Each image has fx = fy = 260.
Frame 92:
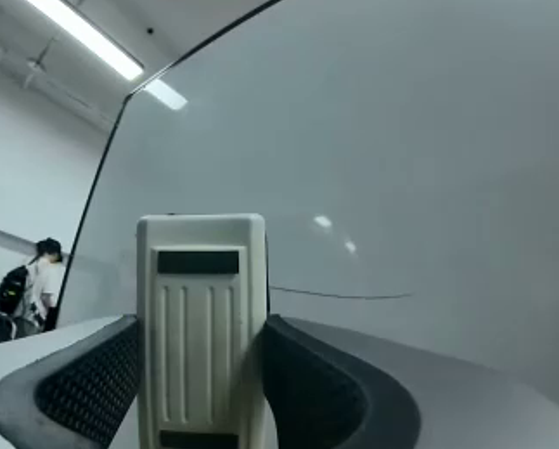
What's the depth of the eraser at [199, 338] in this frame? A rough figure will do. The distance between the lens and the eraser at [199, 338] is 93 mm.
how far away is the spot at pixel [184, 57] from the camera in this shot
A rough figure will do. From the lens, the spot at pixel [184, 57] is about 507 mm away.
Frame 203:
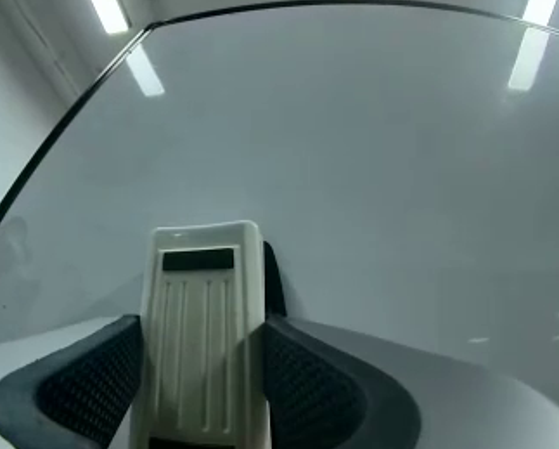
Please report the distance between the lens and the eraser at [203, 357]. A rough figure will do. The eraser at [203, 357] appears at a camera distance of 96 mm.
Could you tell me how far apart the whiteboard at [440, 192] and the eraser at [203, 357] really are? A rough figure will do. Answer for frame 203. The estimated distance from the eraser at [203, 357] to the whiteboard at [440, 192] is 159 mm.
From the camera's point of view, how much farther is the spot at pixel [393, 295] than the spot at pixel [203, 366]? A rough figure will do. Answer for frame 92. The distance from the camera to the spot at pixel [393, 295] exceeds that to the spot at pixel [203, 366] by 96 mm.
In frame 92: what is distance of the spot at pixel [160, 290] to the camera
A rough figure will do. The spot at pixel [160, 290] sits 91 mm from the camera.
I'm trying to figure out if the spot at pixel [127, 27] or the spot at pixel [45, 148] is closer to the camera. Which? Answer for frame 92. When the spot at pixel [127, 27] and the spot at pixel [45, 148] are compared by distance to the camera, the closer is the spot at pixel [127, 27].
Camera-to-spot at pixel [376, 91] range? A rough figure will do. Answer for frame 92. The distance from the camera to the spot at pixel [376, 91] comes out to 247 mm.
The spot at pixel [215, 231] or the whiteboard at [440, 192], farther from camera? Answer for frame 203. Ranking the spot at pixel [215, 231] and the whiteboard at [440, 192] by depth, the farther comes out as the whiteboard at [440, 192].
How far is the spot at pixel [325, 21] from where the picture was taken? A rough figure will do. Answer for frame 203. The spot at pixel [325, 21] lies at roughly 281 mm from the camera.
